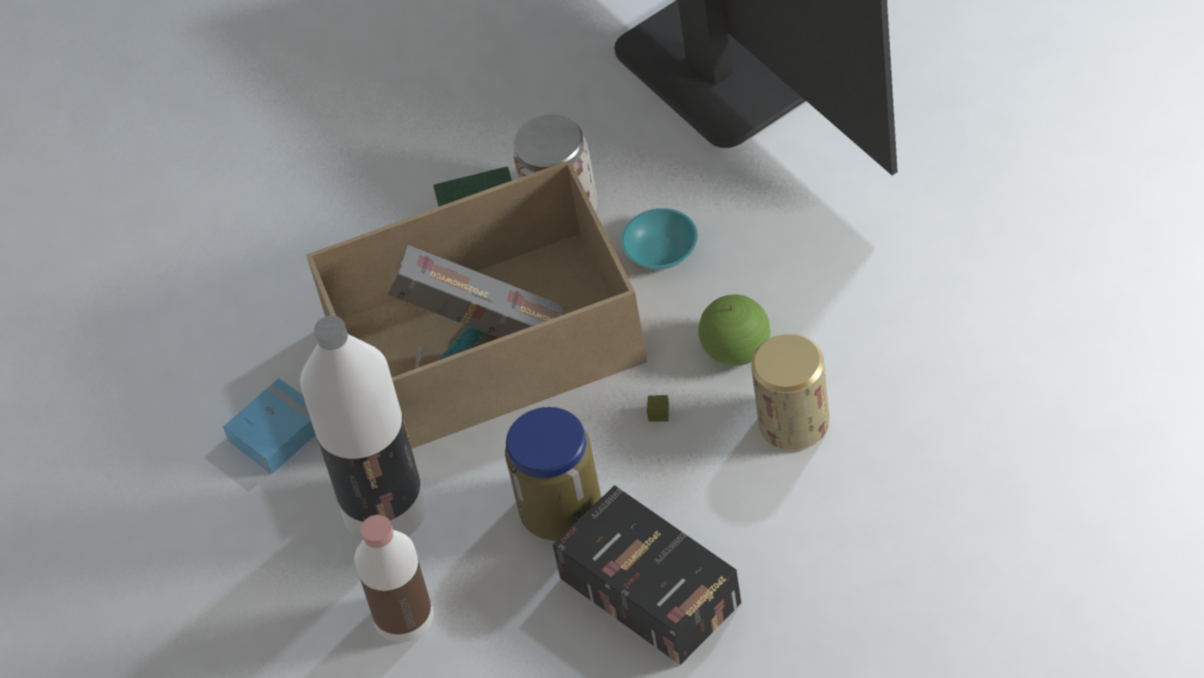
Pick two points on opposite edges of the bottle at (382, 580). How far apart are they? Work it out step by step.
Real size ~ 5.9 cm
Endpoints: (363, 587), (420, 568)
Apparent size = sqrt((420 - 363)**2 + (587 - 568)**2) = 60 px
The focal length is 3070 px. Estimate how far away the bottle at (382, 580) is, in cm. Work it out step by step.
Distance = focal length * real size / apparent size = 3070 * 5.9 / 60 = 301.9 cm
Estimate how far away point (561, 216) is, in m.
3.35
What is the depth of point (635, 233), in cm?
336.3
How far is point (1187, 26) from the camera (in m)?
3.47
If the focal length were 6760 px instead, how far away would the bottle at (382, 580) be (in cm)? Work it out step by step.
Distance = focal length * real size / apparent size = 6760 * 5.9 / 60 = 664.7 cm
